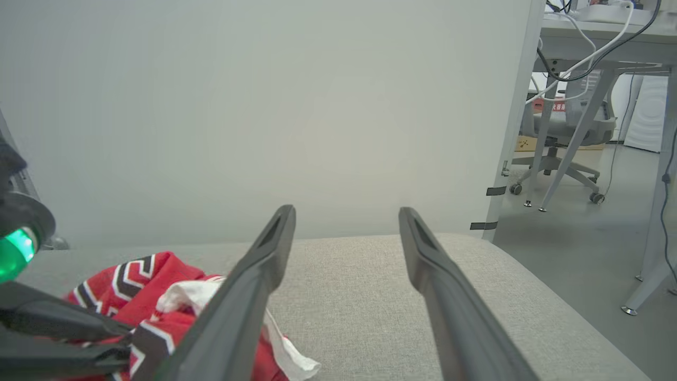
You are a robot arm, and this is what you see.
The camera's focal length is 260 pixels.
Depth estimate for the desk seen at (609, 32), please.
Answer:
I'd estimate 53.0cm.
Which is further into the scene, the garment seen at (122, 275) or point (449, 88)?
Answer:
I think point (449, 88).
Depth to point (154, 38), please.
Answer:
Approximately 49.9cm.
